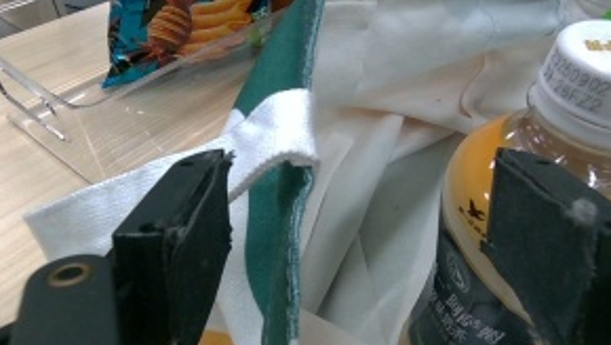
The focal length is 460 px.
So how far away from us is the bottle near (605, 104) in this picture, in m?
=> About 0.092 meters from the camera.
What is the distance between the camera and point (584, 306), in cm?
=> 6.7 centimeters.
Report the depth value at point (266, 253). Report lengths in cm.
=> Approximately 13.2 centimeters.
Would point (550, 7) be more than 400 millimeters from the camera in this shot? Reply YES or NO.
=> NO
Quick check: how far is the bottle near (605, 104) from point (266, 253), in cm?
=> It comes to 9.2 centimeters.
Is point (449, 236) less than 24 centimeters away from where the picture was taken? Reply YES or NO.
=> YES
